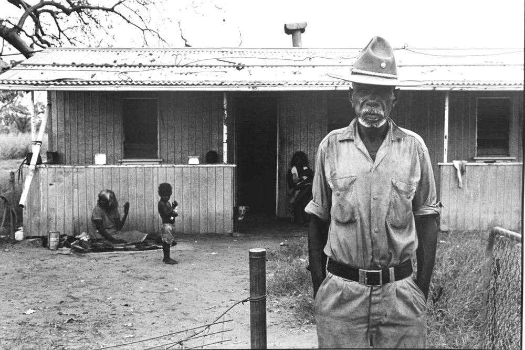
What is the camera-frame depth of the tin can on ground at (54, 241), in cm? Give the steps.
Edges: (54, 230), (53, 250)
Real size across the line of sight ≈ 32.6 cm
Size in the image = √((54 - 53)² + (250 - 230)²) = 20 px
Focal length ≈ 520 px
Distance from the camera = focal length · real size / size in the image = 520 · 32.6 / 20 = 847.6 cm
